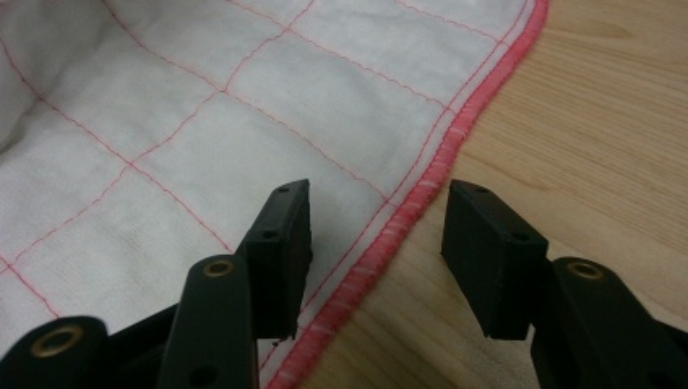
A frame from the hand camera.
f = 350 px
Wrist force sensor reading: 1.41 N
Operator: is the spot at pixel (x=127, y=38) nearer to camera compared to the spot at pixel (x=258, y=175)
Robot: no
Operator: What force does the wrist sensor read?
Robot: 1.41 N
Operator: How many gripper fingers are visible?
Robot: There are two gripper fingers.
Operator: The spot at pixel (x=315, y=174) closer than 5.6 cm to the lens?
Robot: no
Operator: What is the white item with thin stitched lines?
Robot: A piece of cloth
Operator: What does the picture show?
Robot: A black two-fingered gripper is held open over the edge of a white cloth with red stitching, lying on a light wood-grain surface.
